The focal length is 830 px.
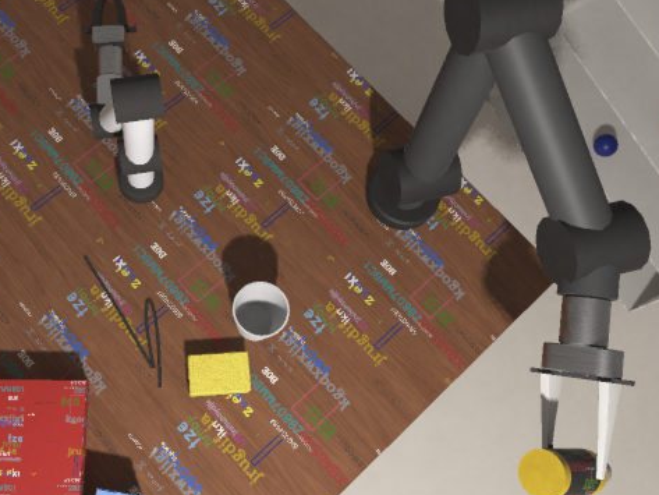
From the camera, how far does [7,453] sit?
115.5cm

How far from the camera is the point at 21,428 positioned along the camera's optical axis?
3.834 feet

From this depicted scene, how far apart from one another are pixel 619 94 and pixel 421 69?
0.587 m

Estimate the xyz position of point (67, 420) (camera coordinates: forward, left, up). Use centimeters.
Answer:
(118.5, 38.3, -25.5)

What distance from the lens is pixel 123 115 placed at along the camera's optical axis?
40.11 inches

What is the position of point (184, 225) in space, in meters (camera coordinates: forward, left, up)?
(1.367, 0.242, 0.037)

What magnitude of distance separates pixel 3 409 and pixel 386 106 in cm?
82.8

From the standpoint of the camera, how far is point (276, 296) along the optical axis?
4.220 ft

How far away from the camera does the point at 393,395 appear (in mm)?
1351

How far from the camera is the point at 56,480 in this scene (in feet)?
3.800

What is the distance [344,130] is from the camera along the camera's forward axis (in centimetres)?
147.5

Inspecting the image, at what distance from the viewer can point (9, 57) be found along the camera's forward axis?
4.578ft

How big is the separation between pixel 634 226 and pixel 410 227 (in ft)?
1.363
